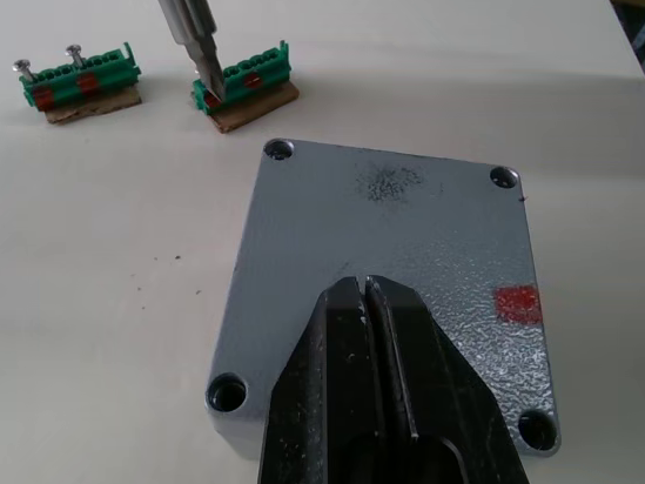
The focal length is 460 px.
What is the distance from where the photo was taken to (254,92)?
213 mm

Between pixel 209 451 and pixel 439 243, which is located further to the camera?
pixel 209 451

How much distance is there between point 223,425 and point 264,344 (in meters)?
0.02

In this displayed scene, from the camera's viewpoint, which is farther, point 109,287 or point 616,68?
point 616,68

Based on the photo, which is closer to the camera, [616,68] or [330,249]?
[330,249]

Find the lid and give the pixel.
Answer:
(389,233)

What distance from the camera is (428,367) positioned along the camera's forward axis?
0.07 meters

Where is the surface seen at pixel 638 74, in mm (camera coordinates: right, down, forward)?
(174, -92, 255)

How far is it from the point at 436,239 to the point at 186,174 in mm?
120

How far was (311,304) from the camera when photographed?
0.10m

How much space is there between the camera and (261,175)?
0.403 feet

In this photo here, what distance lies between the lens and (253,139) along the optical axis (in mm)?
208

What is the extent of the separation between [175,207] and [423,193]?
0.10m

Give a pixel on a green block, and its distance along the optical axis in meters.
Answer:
(249, 83), 0.209 meters

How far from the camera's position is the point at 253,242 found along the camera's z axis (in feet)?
0.36

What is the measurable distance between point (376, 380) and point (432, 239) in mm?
57

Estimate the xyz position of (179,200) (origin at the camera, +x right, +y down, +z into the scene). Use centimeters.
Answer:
(-5.8, -1.7, 18.7)

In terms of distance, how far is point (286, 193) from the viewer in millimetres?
120

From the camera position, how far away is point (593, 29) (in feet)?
0.91
